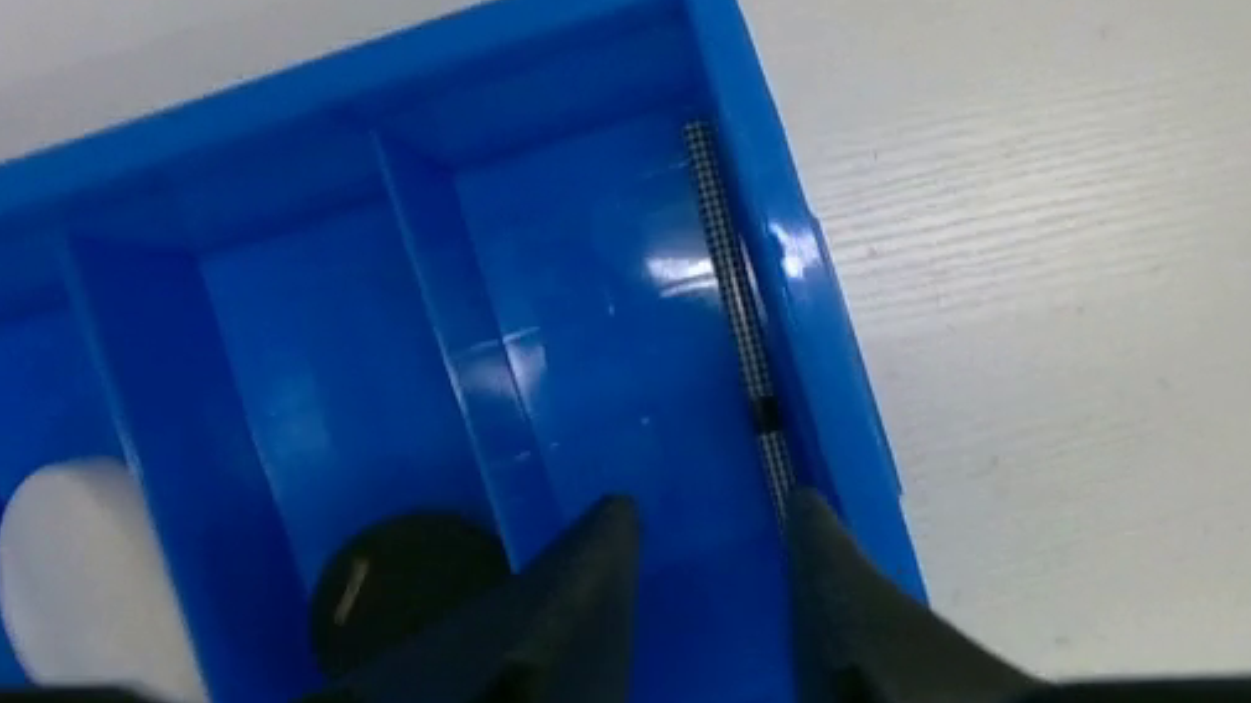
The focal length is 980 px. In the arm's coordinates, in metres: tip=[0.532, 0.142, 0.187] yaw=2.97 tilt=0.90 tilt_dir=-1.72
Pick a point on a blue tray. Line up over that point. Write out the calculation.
Blue tray: at (437, 295)
Where the gripper would land: (741, 460)
Gap right in the image: about -0.075 m
Gap up in the image: about 0.044 m
Image right, in the arm's axes = (cos(yaw), sin(yaw)) = (cos(2.97), sin(2.97)) = (-0.985, 0.171)
Image up, in the arm's axes = (-sin(yaw), cos(yaw)) = (-0.171, -0.985)
Move = gap right * image right + gap up * image up = -0.075 * (-0.985, 0.171) + 0.044 * (-0.171, -0.985) = (0.066, -0.056) m
Target = tip + move = (0.532, 0.142) + (0.066, -0.056) = (0.598, 0.086) m
Distance to move = sqrt(0.066^2 + (-0.056)^2) = 0.087 m
Lined up to begin with (within 0.02 m)? 0.087 >= 0.02, so no
